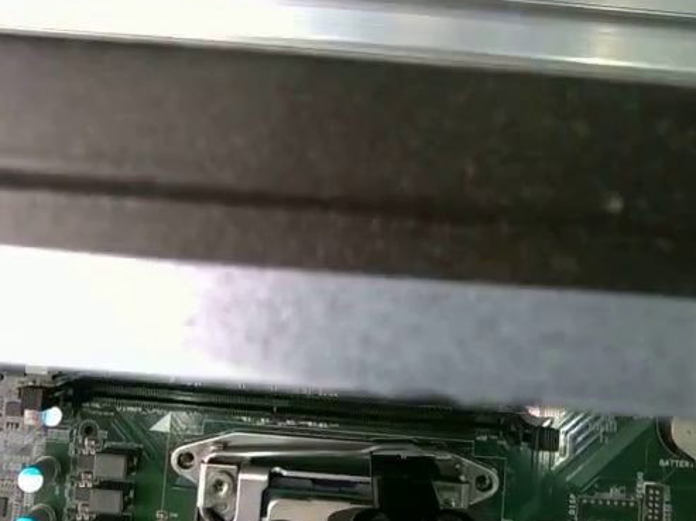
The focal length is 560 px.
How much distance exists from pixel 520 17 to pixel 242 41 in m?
0.105

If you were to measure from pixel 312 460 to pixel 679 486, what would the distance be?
0.117m

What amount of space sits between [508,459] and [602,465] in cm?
3.0

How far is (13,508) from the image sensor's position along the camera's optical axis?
0.588ft

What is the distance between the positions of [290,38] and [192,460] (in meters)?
0.152

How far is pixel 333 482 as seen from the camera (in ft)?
0.573

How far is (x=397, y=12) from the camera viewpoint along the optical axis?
0.678ft

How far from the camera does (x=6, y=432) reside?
180mm

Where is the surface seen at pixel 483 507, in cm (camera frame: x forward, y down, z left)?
(17.7, 7.8, -4.3)

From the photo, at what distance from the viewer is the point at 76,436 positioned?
0.589ft

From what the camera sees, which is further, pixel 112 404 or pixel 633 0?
pixel 633 0

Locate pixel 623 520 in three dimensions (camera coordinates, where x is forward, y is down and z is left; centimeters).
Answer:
(17.6, 8.2, -8.7)

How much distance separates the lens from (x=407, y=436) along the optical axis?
17.7cm

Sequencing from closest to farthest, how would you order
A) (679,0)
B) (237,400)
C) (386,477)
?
1. (386,477)
2. (237,400)
3. (679,0)

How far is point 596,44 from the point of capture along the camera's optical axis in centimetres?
20.4

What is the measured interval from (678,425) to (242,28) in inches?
7.95

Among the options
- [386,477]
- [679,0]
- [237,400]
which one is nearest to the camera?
[386,477]

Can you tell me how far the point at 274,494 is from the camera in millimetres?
173

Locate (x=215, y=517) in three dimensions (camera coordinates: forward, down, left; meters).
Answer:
(0.174, 0.079, 0.041)

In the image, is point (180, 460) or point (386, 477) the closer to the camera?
point (386, 477)

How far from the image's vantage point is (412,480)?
0.136 metres

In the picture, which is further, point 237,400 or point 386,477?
point 237,400

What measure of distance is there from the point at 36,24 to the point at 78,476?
165 millimetres
